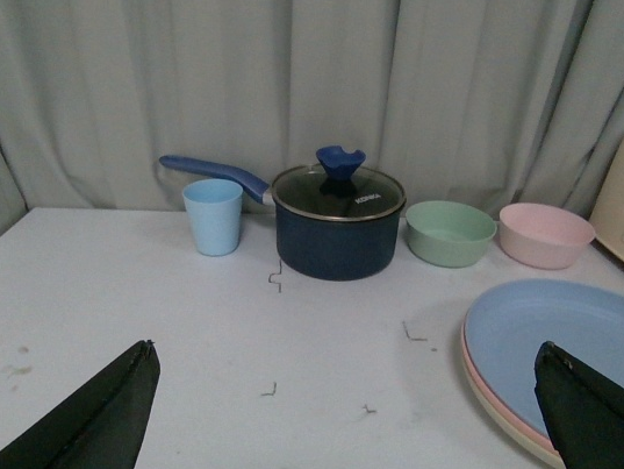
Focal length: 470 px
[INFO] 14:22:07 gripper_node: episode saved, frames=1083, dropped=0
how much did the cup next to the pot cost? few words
can't tell from the photo
Does the spot at pixel (367,370) or the spot at pixel (172,120) sit farther from the camera?
the spot at pixel (172,120)
Is the spot at pixel (13,361) less than 100 centimeters out from the lens? Reply YES or NO.
YES
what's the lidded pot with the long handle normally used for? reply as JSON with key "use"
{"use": "cooking food on a stove"}
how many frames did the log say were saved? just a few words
1083 frames
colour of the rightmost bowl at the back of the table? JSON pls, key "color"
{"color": "pink"}
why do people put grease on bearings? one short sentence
Grease reduces friction and wear between the moving parts.
What distance is there between the blue plate at (574,339) and the spot at pixel (47,428)? Round it.
approx. 52 centimeters
what is distance of the blue plate at (574,339) to the camera
Round it.
approx. 48 centimeters
